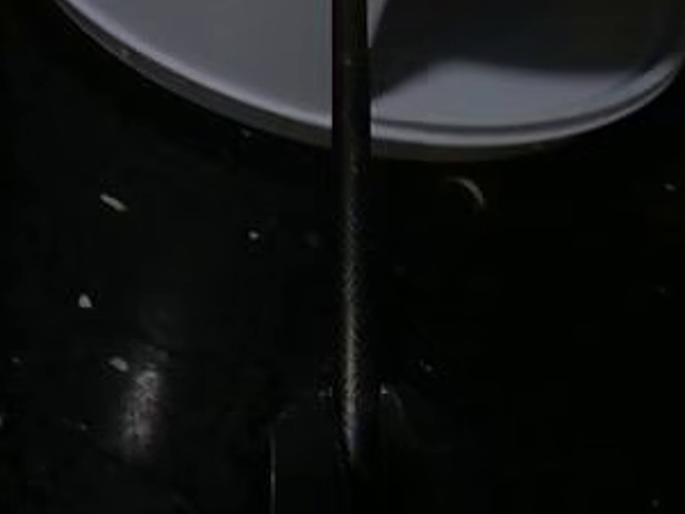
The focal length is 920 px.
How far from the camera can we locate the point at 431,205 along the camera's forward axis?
24.7 centimetres

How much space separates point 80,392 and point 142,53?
94 mm

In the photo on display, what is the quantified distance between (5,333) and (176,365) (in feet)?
0.119

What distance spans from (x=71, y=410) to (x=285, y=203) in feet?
0.262

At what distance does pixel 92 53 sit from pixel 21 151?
4.2 centimetres

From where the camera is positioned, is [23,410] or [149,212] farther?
[149,212]

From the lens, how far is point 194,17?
22.8cm

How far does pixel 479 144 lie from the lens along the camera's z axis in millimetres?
249

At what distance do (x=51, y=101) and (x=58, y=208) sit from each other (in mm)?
36

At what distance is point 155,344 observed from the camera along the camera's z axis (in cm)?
20.0

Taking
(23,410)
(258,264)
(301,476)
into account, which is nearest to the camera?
(301,476)

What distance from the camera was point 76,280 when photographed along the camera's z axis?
0.669 feet

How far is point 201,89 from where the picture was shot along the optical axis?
0.239m

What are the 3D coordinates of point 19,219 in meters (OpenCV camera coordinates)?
(-0.074, -0.009, 0.209)

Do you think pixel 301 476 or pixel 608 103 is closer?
pixel 301 476

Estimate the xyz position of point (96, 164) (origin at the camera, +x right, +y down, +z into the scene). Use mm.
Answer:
(-60, -23, 227)

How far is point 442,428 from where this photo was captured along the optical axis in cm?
9.9

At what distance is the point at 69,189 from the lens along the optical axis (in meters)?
0.219

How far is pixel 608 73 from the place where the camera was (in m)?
0.276

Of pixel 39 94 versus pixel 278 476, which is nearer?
pixel 278 476

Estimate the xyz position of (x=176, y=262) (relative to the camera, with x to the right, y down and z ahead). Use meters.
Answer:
(-0.039, 0.001, 0.216)

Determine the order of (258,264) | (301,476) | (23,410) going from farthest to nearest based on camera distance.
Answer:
1. (258,264)
2. (23,410)
3. (301,476)
